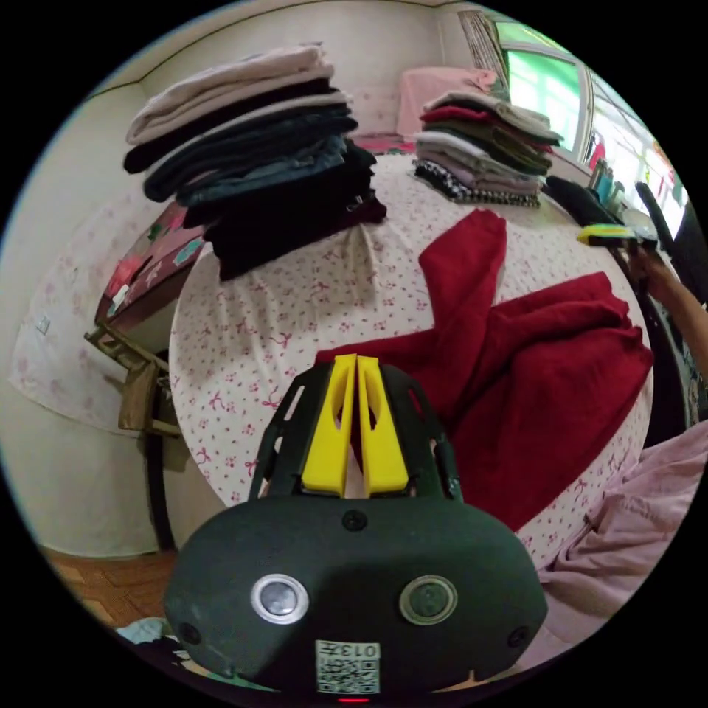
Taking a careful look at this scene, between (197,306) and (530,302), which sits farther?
(197,306)

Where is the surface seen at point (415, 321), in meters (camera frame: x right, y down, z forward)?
(0.094, -0.060, 0.319)

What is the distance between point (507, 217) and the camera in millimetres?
432

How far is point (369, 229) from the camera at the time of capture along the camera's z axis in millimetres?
440

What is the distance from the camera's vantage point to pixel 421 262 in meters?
0.347

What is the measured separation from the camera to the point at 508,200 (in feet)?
1.488

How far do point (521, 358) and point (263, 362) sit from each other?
384mm

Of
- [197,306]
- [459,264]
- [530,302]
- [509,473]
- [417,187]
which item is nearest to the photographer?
[509,473]

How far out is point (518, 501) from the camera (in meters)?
0.160

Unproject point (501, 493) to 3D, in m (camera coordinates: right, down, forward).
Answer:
(0.167, 0.153, 0.172)

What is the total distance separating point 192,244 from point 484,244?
4.474 feet

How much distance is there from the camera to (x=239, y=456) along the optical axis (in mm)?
262

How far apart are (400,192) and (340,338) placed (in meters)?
0.560

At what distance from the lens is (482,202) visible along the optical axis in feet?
1.535

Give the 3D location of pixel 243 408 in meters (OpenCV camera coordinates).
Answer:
(-0.177, 0.076, 0.293)

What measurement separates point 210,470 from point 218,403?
11.5 centimetres

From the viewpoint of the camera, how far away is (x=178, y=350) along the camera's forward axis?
37.1cm

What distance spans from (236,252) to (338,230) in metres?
0.246

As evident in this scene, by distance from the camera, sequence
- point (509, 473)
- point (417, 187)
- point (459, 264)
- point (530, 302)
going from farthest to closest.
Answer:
point (417, 187)
point (459, 264)
point (530, 302)
point (509, 473)

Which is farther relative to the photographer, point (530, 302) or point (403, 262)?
point (403, 262)

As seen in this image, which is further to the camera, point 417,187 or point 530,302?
point 417,187

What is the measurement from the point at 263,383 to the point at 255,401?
3.2 cm

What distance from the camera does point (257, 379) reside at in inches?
12.27
